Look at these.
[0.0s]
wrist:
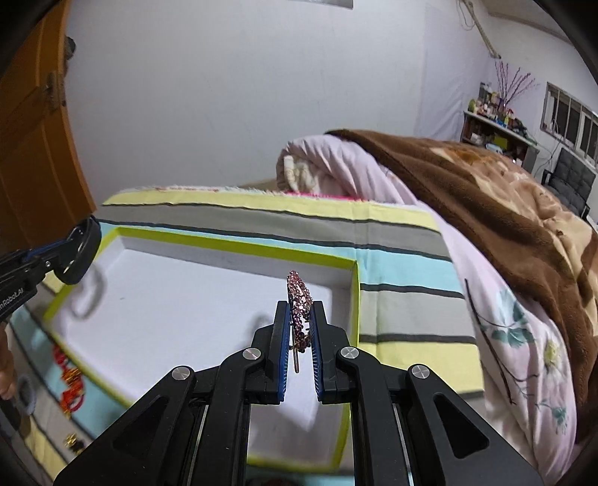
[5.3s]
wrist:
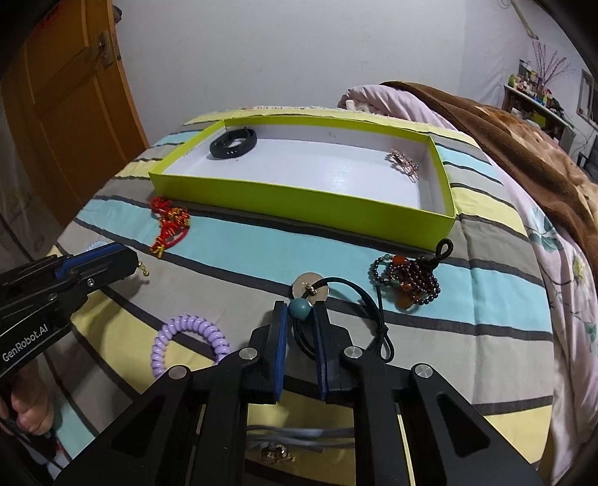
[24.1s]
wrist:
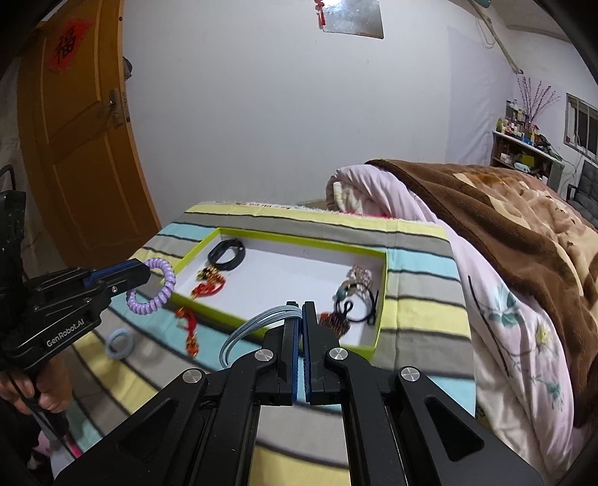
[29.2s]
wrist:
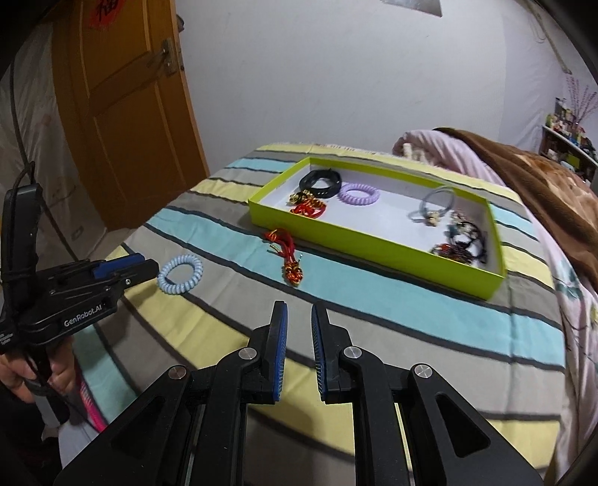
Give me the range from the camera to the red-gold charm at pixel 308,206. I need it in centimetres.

27.4 cm

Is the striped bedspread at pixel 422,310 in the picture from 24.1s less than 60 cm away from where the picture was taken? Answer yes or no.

Yes

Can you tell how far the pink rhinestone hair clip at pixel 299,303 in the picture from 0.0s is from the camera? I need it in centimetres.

12.7 cm

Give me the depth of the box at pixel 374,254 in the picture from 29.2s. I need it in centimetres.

20.2 cm

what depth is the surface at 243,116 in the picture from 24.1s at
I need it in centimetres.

107.3 cm

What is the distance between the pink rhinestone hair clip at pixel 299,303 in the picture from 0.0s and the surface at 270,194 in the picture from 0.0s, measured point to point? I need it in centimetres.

21.9 cm

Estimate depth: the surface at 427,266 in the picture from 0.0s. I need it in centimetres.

21.2 cm

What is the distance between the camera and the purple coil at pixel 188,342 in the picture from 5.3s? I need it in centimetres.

12.0 cm

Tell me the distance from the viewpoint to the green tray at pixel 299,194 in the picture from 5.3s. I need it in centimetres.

15.1 cm

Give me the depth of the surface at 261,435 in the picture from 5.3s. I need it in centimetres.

8.5 cm

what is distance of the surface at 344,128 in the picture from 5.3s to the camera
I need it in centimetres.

24.1 cm

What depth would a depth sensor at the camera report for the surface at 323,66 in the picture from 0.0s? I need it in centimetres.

93.0 cm

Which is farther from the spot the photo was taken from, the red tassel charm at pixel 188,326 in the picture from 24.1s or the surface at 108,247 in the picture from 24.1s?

The surface at 108,247 in the picture from 24.1s

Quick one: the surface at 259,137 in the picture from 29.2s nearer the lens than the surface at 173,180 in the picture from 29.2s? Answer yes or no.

No

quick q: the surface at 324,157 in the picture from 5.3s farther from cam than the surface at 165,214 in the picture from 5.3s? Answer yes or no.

Yes

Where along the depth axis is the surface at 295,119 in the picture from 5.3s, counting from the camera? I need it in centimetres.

25.5 cm

